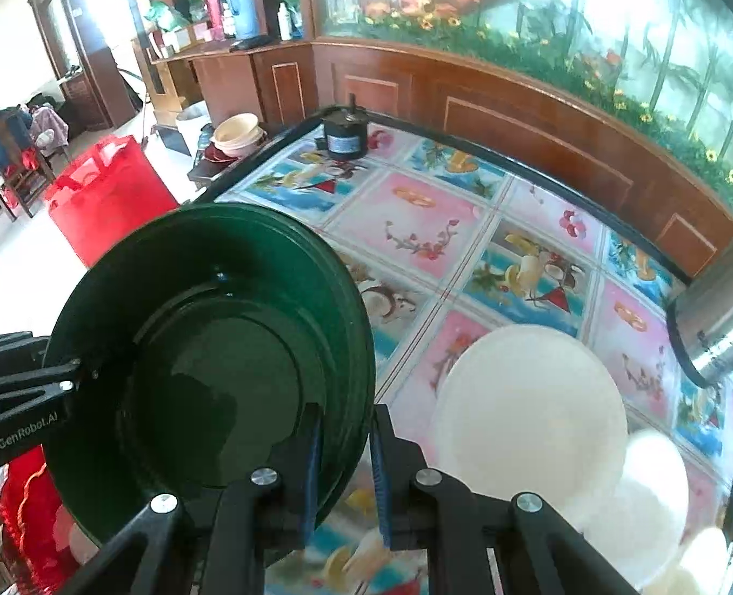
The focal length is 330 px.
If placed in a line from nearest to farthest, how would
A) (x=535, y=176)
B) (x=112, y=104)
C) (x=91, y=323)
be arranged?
(x=91, y=323), (x=535, y=176), (x=112, y=104)

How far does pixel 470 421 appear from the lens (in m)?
0.201

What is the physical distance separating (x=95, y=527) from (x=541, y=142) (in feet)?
4.045

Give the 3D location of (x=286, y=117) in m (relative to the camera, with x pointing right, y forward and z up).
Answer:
(-0.336, 1.280, 0.800)

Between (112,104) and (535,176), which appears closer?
(535,176)

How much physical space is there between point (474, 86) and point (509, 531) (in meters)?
1.151

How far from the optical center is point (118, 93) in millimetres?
2225

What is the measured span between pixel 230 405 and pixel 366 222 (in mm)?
247

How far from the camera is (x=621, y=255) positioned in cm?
33.8

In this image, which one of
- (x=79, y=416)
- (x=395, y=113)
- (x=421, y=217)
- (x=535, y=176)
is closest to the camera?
(x=79, y=416)

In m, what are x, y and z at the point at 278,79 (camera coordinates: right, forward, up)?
(-0.338, 1.118, 0.902)

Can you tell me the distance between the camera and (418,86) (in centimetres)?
98.6

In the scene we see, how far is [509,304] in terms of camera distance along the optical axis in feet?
0.968

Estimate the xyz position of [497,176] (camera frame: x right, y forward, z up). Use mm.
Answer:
(176, 402, 163)

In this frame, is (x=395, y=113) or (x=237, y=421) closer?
(x=237, y=421)

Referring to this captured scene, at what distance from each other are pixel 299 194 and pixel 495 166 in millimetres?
270

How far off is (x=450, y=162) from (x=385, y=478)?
0.423 m

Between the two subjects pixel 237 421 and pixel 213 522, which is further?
pixel 237 421

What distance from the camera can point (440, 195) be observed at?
0.379m

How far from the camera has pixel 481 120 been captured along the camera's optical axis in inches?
38.03

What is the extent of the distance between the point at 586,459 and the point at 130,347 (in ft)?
1.041

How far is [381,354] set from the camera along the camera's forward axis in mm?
266

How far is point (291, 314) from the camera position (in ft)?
0.597
